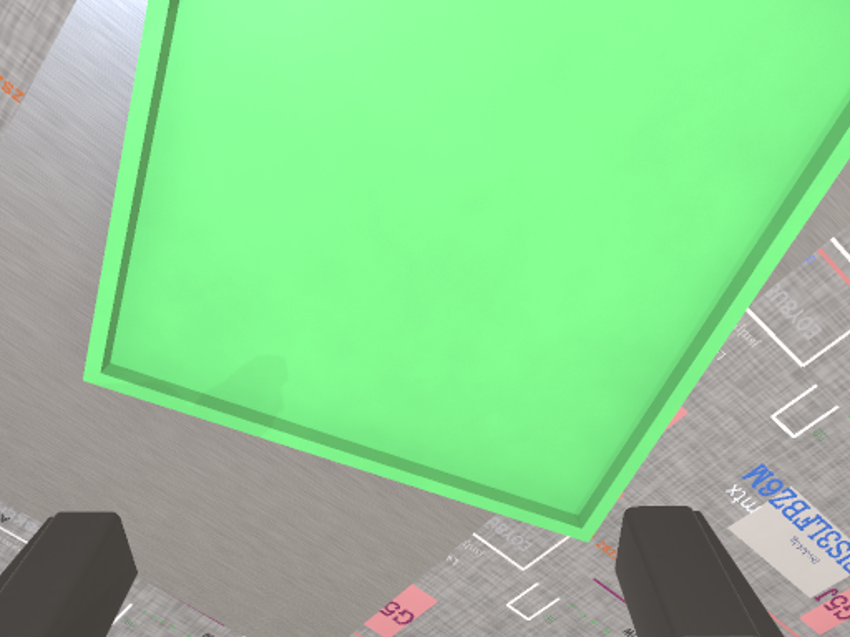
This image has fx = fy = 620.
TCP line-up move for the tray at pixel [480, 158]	1.3 inches right; 0.8 inches up
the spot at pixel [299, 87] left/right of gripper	left
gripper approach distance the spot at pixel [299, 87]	7.6 inches
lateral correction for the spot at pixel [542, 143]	right
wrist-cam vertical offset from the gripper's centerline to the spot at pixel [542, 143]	1.0 inches up
